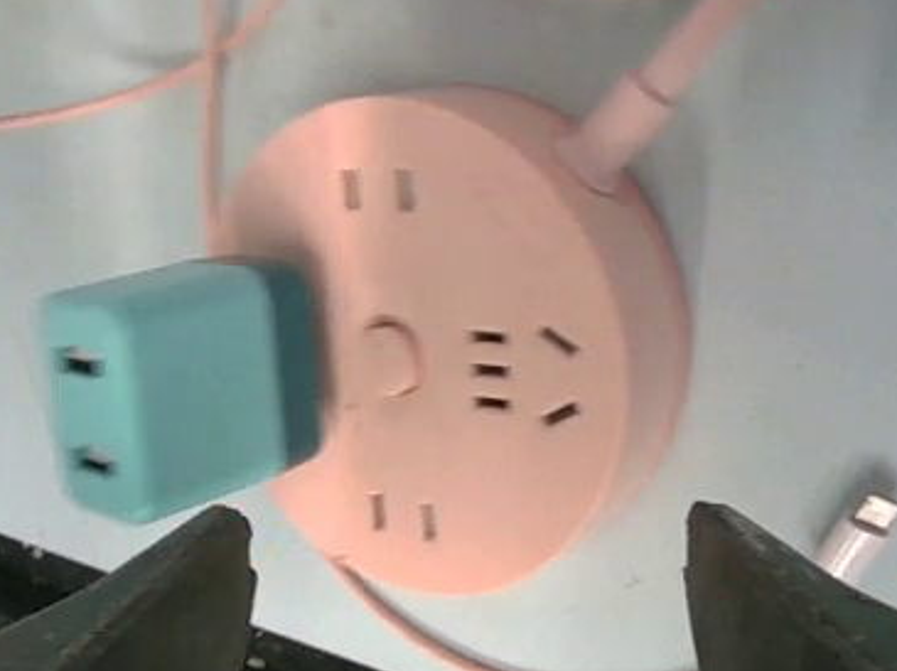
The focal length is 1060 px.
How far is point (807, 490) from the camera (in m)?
0.200
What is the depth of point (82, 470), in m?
0.186
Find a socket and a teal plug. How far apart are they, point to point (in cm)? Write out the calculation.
Socket: at (495, 274), depth ~ 18.9 cm
Teal plug: at (183, 342), depth ~ 18.2 cm
Gap in the image plane ~ 5.5 cm
Depth gap = 18.9 - 18.2 = 0.7 cm
Straight-line distance = sqrt(gap in the image plane**2 + depth gap**2) = sqrt(5.5**2 + 0.7**2) = 5.5 cm
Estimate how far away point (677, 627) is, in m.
0.224
